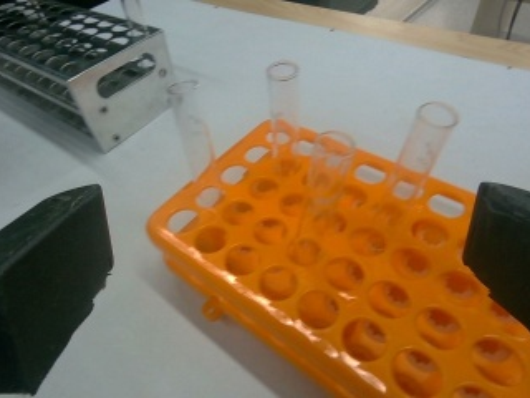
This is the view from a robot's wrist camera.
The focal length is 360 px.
I'd like to know the width of the test tube at (282, 70). Roughly is fine. approximately 14 mm
So how far is the orange rack at (376, 312) from the test tube at (282, 70)? Roughly is fine. approximately 118 mm
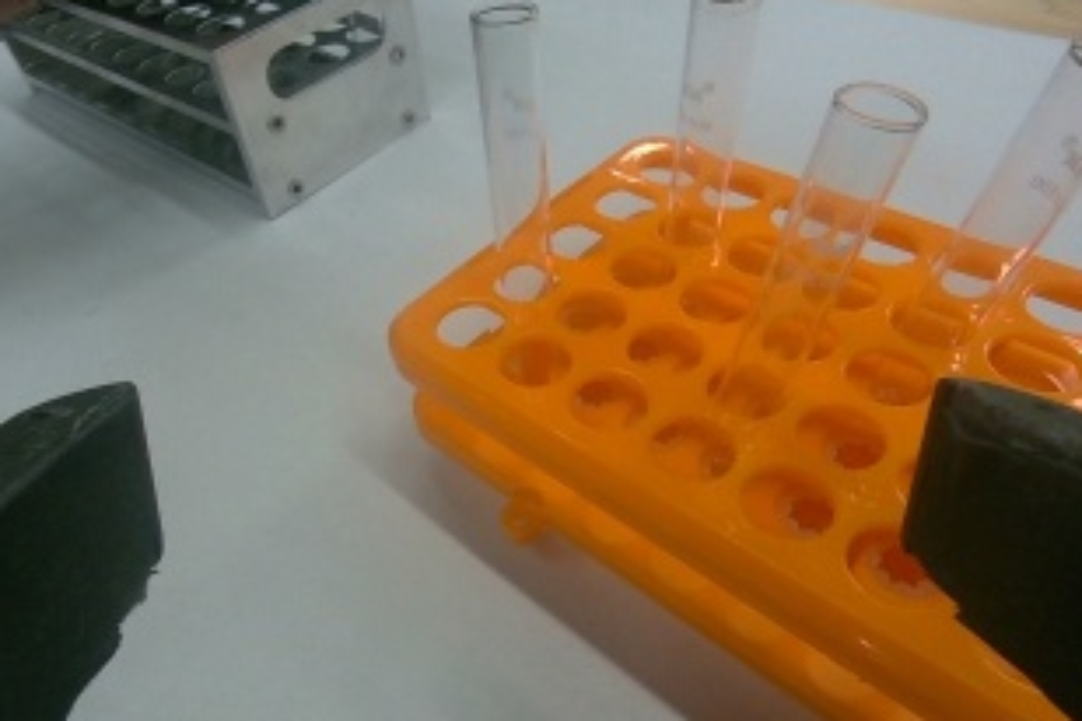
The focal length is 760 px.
So how far is the test tube at (877, 117) from the orange rack at (562, 369)? Roughly is fine. approximately 89 mm
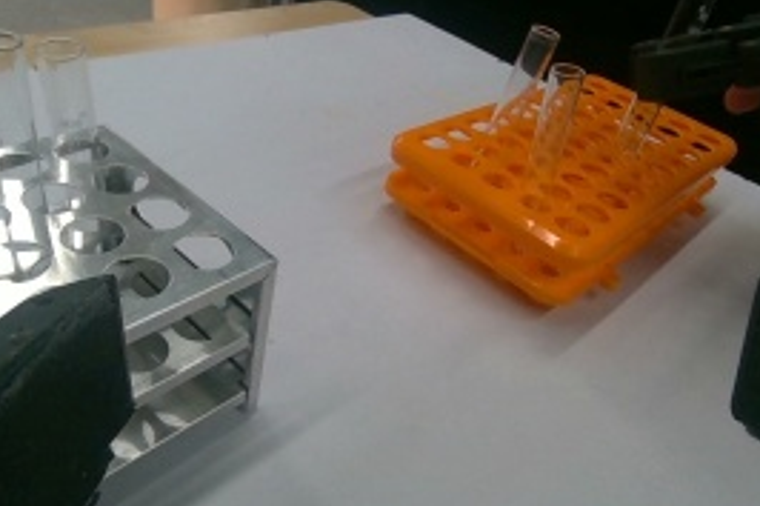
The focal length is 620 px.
So how far is the orange rack at (555, 221) from the test tube at (61, 52)? Roughly is fine. approximately 224 mm
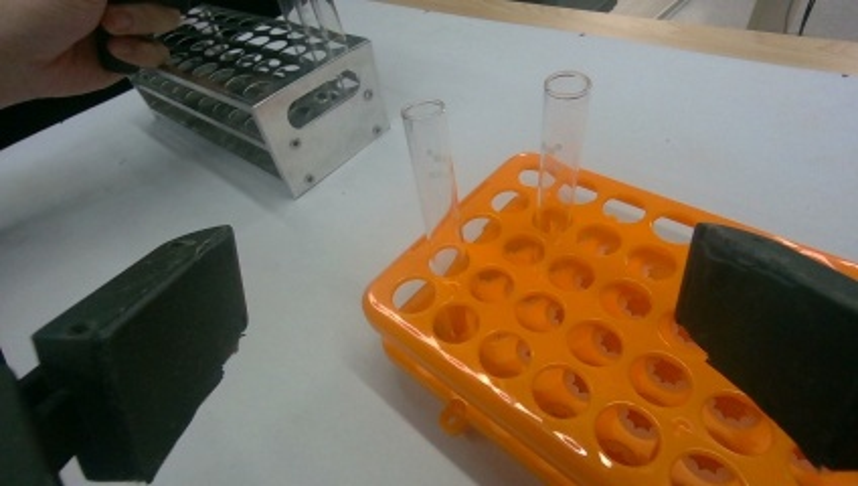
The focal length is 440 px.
So how far is the test tube at (563, 106) from the orange rack at (519, 314)? Roughly is fine. approximately 76 mm
